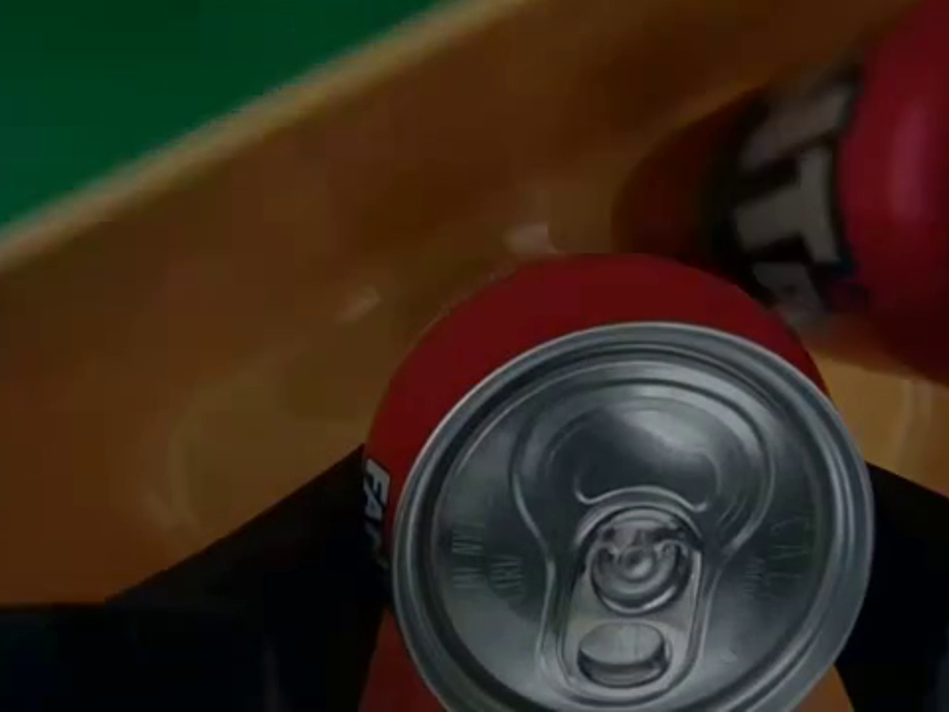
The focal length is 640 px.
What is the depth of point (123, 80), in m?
0.178
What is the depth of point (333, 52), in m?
0.184
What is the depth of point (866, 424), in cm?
22.8
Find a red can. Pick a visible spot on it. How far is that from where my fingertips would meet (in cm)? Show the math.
Where the fingertips would meet: pixel (579, 473), depth ≈ 11.0 cm
Red can: pixel (619, 475), depth ≈ 7.4 cm
Forward = object depth − fingertip depth = 7.4 − 11.0 = -3.6 cm
Right of the fingertips ≈ 0.1 cm
Down from the fingertips ≈ -0.6 cm
Straight-line distance = √(forward² + right² + down²) = √((-3.6)² + 0.1² + (-0.6)²) = 3.7 cm
